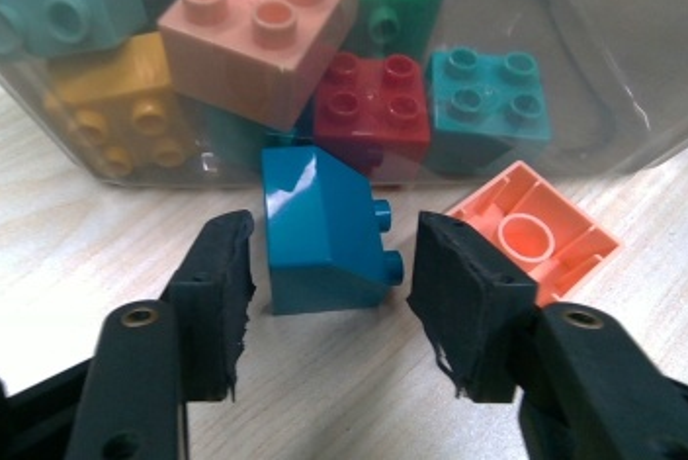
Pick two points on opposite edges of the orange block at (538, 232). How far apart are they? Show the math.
Real span ≈ 2.9 cm
Edge pixels: (489, 184), (584, 277)
Span in the image = √((584 − 489)² + (277 − 184)²) = 133 px
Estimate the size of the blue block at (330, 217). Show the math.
Real span ≈ 4.1 cm
Edge pixels: (325, 151), (339, 310)
Span in the image = √((339 − 325)² + (310 − 151)²) = 160 px
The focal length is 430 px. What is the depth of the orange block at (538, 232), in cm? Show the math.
Depth = focal length × real span / span in the image = 430 × 2.9 / 133 = 9.4 cm
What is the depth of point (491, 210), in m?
0.11
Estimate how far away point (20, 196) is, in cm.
13.2
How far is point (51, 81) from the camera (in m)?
0.09
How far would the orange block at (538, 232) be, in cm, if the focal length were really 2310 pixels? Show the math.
Depth = focal length × real span / span in the image = 2310 × 2.9 / 133 = 50.4 cm
